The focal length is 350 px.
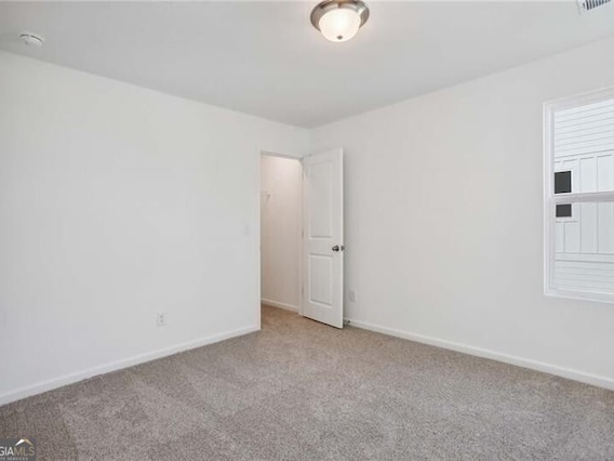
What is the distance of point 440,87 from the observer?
10.4 ft

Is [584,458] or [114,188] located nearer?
[584,458]

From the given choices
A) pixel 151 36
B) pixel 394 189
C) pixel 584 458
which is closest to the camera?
pixel 584 458

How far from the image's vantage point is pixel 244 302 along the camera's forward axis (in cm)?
386

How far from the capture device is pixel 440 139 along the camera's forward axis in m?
3.27

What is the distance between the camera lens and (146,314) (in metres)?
3.14

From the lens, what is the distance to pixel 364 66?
275 cm

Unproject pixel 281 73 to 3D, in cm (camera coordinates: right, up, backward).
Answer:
(-20, 126, -285)

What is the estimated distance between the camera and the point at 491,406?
87.8 inches

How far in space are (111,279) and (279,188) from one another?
2.68m

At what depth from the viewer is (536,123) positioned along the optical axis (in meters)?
2.70

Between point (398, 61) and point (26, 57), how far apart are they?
2.67m

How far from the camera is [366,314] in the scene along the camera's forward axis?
3.92m

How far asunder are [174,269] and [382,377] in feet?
6.71

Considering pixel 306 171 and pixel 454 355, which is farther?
pixel 306 171

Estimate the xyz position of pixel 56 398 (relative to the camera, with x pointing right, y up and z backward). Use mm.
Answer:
(-1704, -1146, -2454)

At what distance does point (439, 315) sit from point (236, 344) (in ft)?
6.47

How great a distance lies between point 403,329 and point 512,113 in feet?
7.22

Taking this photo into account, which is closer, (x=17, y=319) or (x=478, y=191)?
(x=17, y=319)

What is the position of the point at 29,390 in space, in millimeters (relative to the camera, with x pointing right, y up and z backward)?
(-1935, -1115, -2520)

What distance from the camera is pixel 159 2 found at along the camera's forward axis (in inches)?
77.4

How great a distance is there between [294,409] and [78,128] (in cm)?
260

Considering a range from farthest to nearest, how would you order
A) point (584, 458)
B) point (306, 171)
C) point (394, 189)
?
point (306, 171), point (394, 189), point (584, 458)
